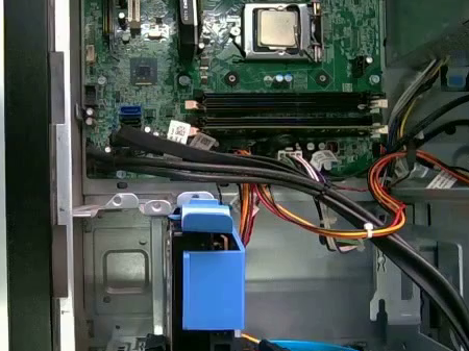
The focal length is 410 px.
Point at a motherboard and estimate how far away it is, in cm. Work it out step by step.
Pixel: (240, 40)
Edges: (83, 54), (380, 54)
Size in the image = 380 - 83 = 297 px
Real size ≈ 24.3 cm
Distance = focal length × real size / size in the image = 410 × 24.3 / 297 = 33.5 cm
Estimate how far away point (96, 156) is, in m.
0.30
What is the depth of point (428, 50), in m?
0.31
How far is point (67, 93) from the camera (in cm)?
18.2
